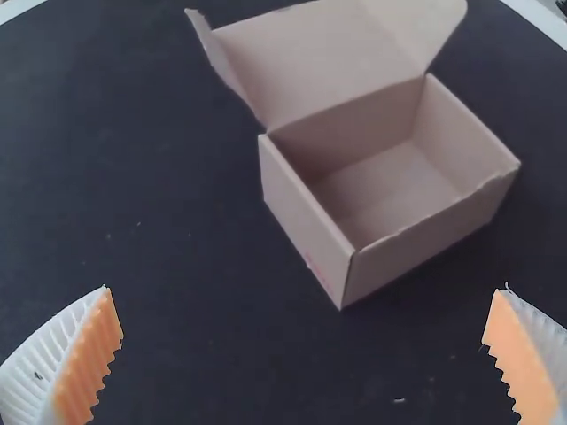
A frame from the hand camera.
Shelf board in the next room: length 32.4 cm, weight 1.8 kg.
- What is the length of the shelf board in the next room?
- The shelf board is 32.4 cm long.
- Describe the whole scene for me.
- A small cardboard box with its lid flipped open sits on a dark, slightly marked surface, and nothing can be seen inside it. Two white and orange gripper fingers with ridged edges reach in from the lower left and lower right corners.
- What distance is the box at (380,204) from the camera at? Roughly is fine.
- 45 centimetres.
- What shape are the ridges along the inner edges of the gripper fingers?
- Jagged, like saw teeth
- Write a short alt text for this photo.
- An open, empty cardboard box sits on a dark surface between two gripper fingers.
- Measure how far pixel (34,160) and the box at (380,204) are from each other. Roughly is fine.
- 38 centimetres.
- What distance is pixel (493,112) from the camera at? Roughly is fine.
- 53 centimetres.
- depth from camera for pixel (62,151)
Roughly is fine.
- 48 centimetres.
